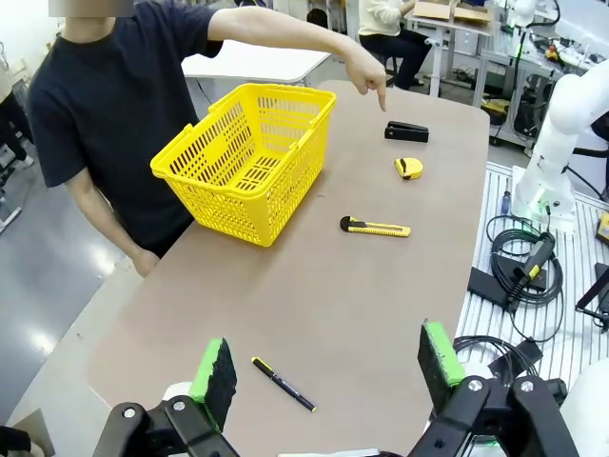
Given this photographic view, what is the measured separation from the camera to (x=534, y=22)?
1.57 m

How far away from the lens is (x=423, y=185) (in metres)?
0.77

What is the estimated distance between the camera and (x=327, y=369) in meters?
0.52

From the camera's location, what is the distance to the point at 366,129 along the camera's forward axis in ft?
3.06

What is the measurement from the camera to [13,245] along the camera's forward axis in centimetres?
208.3

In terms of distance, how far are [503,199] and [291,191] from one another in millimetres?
650

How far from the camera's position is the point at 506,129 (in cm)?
202.7

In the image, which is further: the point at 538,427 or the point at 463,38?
the point at 463,38

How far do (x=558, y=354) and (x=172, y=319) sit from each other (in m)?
0.83

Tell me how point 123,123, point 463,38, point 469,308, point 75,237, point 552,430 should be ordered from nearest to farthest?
1. point 552,430
2. point 123,123
3. point 469,308
4. point 75,237
5. point 463,38

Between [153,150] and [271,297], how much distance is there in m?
0.42

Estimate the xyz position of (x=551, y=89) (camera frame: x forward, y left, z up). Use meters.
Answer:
(1.820, -1.738, 0.993)

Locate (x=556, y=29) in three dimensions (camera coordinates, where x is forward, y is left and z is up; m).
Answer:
(1.542, -1.678, 1.339)

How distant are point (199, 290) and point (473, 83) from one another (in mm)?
3131

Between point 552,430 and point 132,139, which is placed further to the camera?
point 132,139

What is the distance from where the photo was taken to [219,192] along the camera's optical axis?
0.55 m

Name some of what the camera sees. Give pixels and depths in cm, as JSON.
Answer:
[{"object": "yellow-black tape measure", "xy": [410, 167], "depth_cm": 78.1}, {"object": "yellow utility knife", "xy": [374, 228], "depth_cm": 68.7}, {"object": "black stapler", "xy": [406, 131], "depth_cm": 86.9}, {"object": "yellow basket", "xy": [245, 157], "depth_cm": 85.2}]

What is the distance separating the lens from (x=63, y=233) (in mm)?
2092
